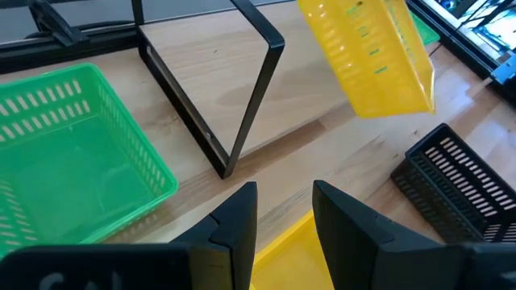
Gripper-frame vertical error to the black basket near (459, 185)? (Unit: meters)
0.122 m down

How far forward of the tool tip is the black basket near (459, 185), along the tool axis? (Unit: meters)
approx. 0.233 m

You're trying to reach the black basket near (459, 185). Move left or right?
right

